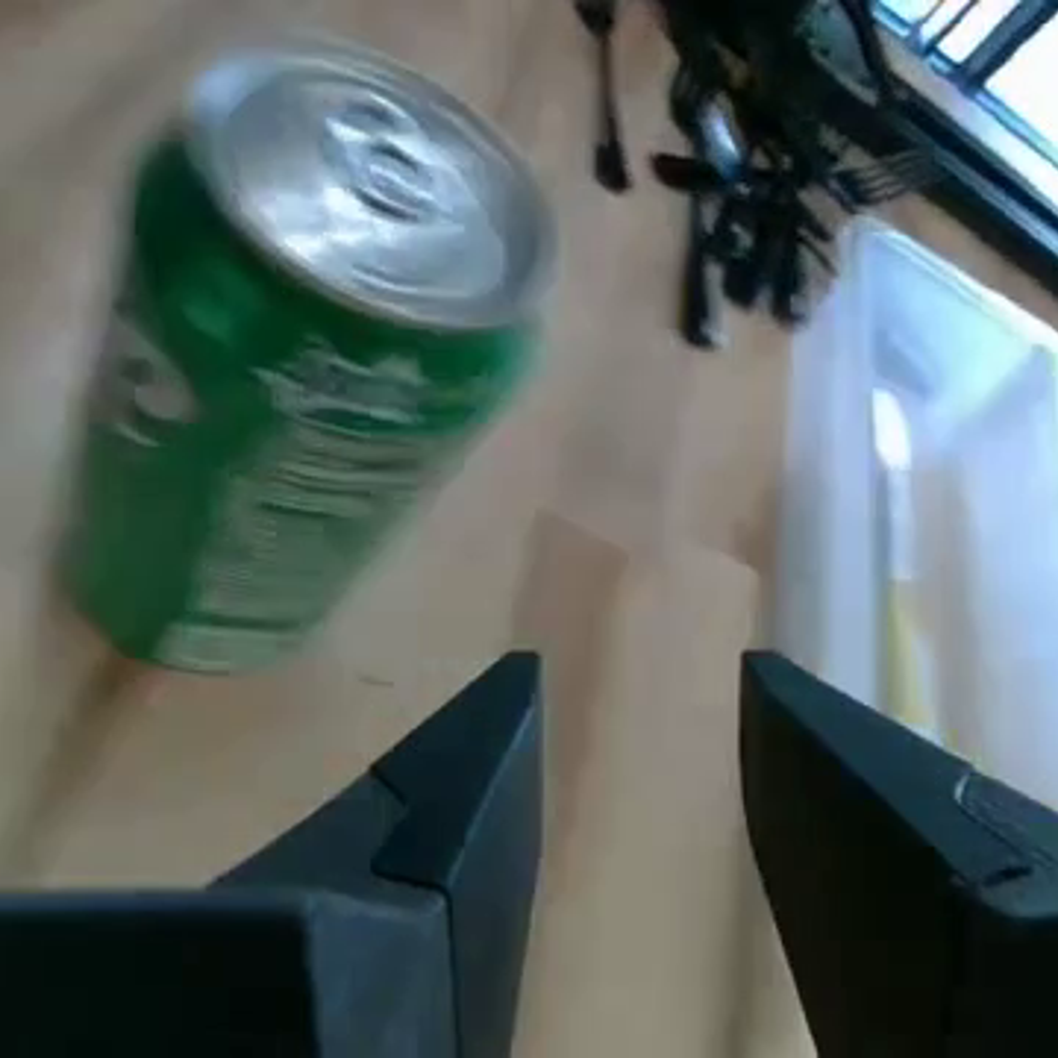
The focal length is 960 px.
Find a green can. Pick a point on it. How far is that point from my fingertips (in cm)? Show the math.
Where the fingertips would meet: pixel (649, 693), depth ≈ 10.9 cm
Green can: pixel (301, 386), depth ≈ 12.8 cm
Ahead = object depth - fingertip depth = 12.8 - 10.9 = 1.9 cm
Right of the fingertips ≈ -4.5 cm
Down from the fingertips ≈ -3.8 cm
Straight-line distance = √(ahead² + right² + down²) = √(1.9² + (-4.5)² + (-3.8)²) = 6.2 cm
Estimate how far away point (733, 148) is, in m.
0.46
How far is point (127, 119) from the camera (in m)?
0.28
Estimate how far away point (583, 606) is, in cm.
27.9
